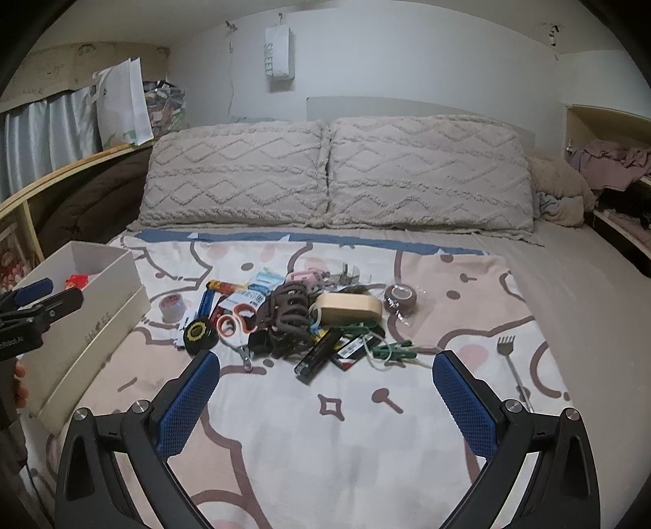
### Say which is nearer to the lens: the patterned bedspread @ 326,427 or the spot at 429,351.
The patterned bedspread @ 326,427

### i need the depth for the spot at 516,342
Approximately 263 mm

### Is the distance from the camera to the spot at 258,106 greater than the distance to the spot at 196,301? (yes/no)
Yes

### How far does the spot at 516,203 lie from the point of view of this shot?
Approximately 574 mm

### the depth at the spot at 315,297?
Approximately 323 mm

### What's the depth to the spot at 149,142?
Approximately 694 mm

